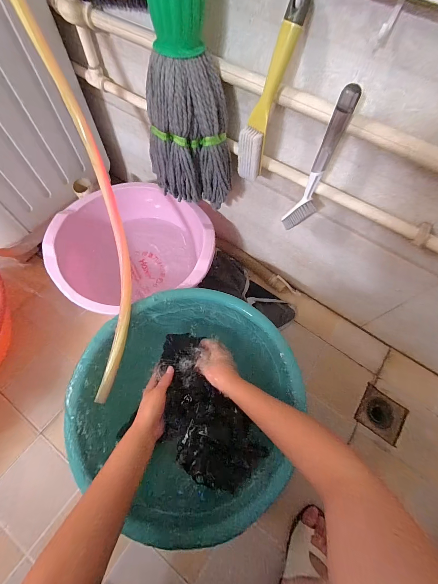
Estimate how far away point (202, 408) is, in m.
0.457
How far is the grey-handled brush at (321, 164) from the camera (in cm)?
40.6
